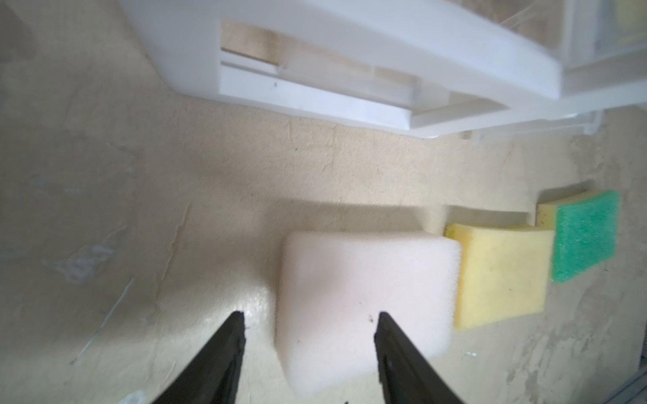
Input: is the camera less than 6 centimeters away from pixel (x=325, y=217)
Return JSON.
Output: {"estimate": false}
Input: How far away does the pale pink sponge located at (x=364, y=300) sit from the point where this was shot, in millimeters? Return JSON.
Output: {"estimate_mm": 114}
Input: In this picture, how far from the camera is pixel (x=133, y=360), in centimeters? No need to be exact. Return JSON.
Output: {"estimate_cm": 11}
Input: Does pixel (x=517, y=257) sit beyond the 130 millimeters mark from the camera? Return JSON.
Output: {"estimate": true}
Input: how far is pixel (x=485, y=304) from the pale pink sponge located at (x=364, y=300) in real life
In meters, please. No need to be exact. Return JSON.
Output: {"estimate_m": 0.12}
